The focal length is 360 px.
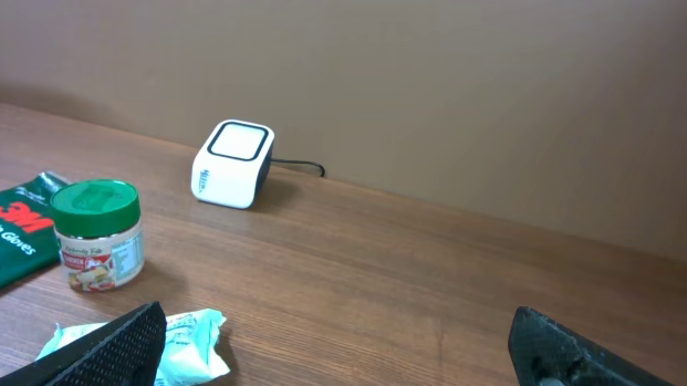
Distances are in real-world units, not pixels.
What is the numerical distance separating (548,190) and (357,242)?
1.129 ft

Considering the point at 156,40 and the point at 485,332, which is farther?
the point at 156,40

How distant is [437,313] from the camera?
0.379 meters

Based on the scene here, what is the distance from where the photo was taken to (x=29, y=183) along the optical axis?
420mm

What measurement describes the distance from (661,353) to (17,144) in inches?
35.33

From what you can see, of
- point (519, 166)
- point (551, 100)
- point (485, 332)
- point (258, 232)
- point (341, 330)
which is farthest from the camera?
point (519, 166)

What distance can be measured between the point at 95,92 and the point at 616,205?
93.1cm

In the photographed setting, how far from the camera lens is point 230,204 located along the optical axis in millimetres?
489

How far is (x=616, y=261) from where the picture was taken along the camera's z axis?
21.87 inches

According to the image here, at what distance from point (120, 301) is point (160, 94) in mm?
441

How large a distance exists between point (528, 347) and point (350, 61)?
0.530 m

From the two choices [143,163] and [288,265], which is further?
[143,163]

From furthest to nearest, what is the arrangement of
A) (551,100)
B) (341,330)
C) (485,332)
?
(551,100), (485,332), (341,330)

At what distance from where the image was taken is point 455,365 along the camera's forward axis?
0.322m

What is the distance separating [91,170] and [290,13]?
377mm

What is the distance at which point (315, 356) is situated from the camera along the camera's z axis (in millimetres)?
303

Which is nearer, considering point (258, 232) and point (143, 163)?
point (258, 232)

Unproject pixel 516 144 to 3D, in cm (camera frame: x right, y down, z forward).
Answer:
(27.2, -7.7, 56.8)

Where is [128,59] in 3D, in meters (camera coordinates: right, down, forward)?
(-0.378, -0.235, 0.618)

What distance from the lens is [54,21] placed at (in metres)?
0.613

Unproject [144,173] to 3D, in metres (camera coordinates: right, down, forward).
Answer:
(-0.304, -0.030, 0.539)

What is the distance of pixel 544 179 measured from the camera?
584mm

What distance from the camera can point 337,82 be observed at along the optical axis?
1.886ft
